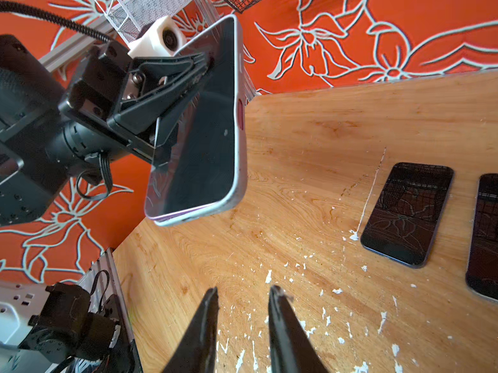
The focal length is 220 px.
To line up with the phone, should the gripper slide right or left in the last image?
right

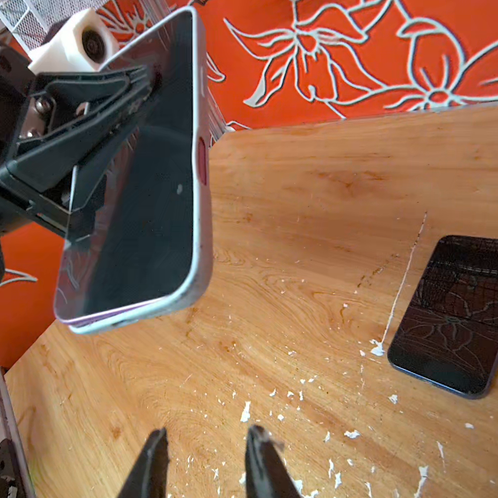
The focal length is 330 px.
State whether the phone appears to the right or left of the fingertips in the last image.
right

